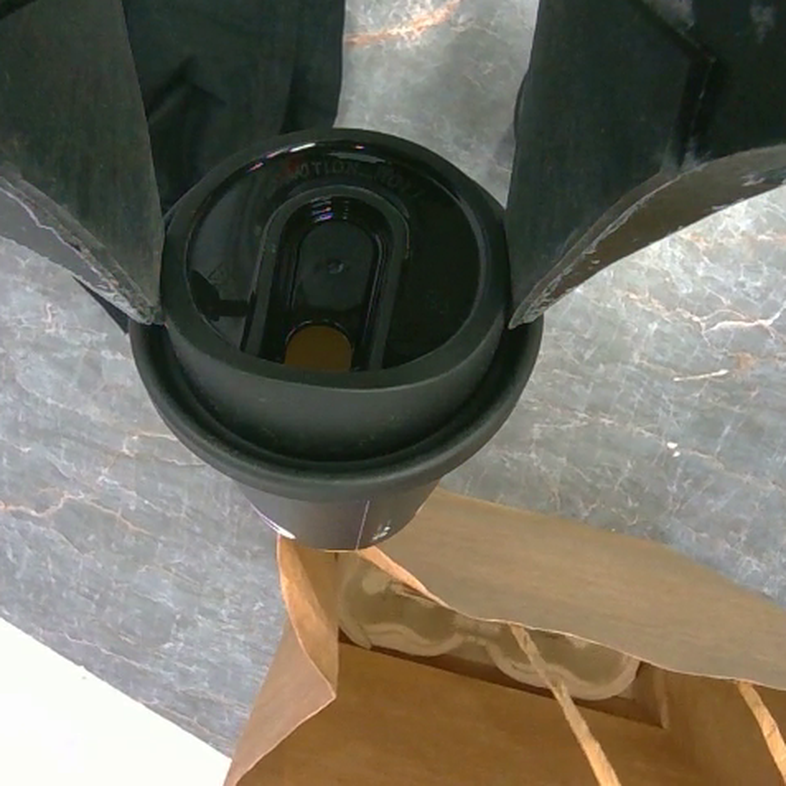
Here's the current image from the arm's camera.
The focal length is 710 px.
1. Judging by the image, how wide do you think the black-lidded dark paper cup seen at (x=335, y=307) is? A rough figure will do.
It measures about 8 centimeters.
